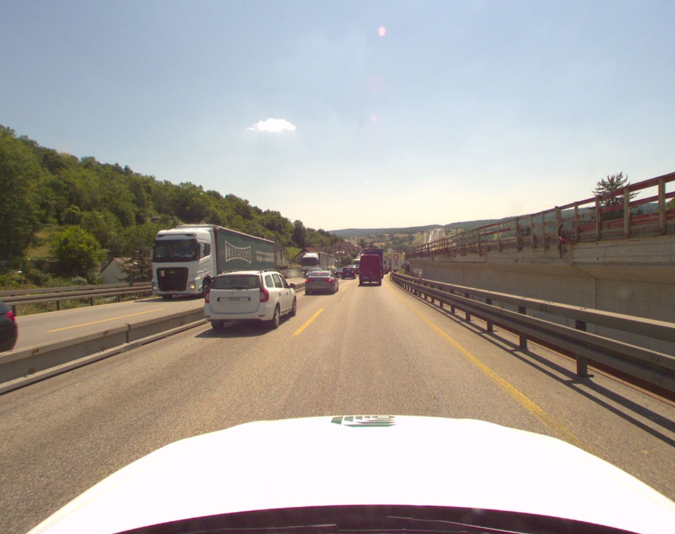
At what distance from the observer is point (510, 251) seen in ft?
67.6

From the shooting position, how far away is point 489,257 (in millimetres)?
23911

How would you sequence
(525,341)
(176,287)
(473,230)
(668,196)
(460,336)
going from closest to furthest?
(525,341), (460,336), (668,196), (176,287), (473,230)

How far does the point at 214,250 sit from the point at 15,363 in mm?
18191

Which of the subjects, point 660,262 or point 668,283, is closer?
point 660,262

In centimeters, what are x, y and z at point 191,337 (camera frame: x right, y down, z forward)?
(-337, 161, 932)

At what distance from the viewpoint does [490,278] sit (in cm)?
2712

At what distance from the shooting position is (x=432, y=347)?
7457 mm

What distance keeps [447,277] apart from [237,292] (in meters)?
35.9

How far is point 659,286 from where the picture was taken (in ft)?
37.8

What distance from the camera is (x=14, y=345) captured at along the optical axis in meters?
6.51

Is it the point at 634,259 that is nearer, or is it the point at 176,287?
the point at 634,259

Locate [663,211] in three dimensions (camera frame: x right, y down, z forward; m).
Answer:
(8.67, -1.46, 9.91)

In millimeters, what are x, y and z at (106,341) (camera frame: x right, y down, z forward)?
(-4190, 1352, 7382)

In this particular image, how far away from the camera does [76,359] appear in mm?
6583

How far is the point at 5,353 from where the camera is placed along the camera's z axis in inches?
211

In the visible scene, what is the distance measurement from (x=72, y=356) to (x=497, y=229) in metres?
20.5

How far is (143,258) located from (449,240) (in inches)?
1894

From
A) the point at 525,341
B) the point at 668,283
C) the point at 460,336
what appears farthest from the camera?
the point at 668,283

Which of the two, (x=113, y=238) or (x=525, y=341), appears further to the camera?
(x=113, y=238)

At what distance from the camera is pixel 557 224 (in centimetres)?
1496

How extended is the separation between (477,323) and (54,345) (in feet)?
30.2

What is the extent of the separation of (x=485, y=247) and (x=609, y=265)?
12.4 m
